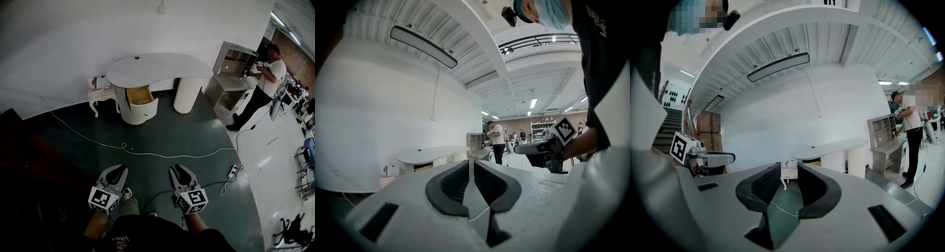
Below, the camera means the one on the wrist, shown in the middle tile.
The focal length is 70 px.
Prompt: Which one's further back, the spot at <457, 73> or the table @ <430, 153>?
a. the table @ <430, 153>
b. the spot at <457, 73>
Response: b

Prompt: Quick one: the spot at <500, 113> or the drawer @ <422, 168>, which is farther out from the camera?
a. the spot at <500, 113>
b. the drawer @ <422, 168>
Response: a

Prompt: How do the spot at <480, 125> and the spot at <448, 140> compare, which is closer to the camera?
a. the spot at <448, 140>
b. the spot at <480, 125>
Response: a

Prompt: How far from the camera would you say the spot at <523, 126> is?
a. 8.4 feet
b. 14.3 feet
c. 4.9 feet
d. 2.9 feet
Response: b

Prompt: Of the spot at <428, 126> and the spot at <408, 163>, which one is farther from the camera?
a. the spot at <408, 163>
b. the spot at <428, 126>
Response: b

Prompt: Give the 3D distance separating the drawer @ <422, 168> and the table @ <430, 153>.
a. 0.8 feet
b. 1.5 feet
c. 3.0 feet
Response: a

